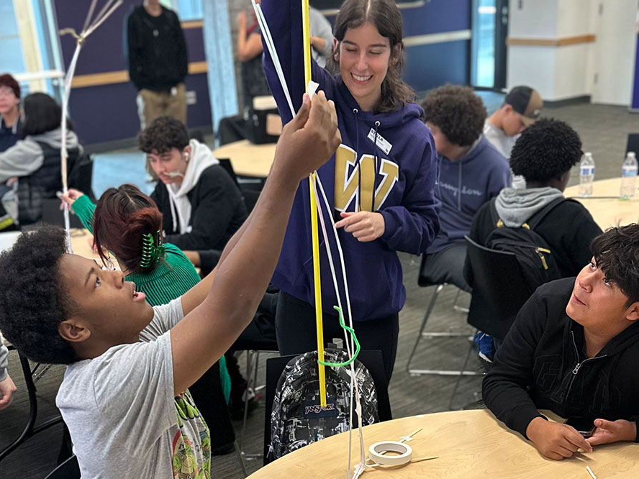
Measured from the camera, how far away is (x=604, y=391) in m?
1.71

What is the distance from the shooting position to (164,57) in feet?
24.3

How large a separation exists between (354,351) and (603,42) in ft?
31.6

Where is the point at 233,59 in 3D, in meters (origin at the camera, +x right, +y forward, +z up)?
(-0.88, 7.41, 1.85)

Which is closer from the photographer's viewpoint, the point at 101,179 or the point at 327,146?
the point at 327,146

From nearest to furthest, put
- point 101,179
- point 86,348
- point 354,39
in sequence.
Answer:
1. point 86,348
2. point 354,39
3. point 101,179

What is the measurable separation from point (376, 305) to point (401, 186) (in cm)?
34

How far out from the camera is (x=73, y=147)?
442 centimetres

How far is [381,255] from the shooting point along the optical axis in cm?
198

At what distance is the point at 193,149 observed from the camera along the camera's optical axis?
332 centimetres

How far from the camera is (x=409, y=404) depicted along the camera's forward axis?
328cm

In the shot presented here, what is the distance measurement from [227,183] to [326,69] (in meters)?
1.35

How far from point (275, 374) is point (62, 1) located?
762 cm

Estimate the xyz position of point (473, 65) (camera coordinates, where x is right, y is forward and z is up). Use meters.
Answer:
(2.54, 11.71, 2.87)

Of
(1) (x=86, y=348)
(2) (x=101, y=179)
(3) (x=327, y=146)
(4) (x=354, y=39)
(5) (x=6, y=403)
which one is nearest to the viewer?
(3) (x=327, y=146)

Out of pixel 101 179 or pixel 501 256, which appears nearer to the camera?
pixel 501 256

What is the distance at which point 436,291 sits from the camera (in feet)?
12.3

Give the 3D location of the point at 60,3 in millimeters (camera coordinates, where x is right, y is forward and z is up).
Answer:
(-2930, 8268, 2681)

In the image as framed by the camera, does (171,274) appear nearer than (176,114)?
Yes

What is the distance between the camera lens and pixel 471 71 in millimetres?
11750

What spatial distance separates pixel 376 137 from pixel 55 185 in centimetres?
296

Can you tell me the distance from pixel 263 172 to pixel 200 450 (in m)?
3.01

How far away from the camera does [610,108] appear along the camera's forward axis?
9.71 meters
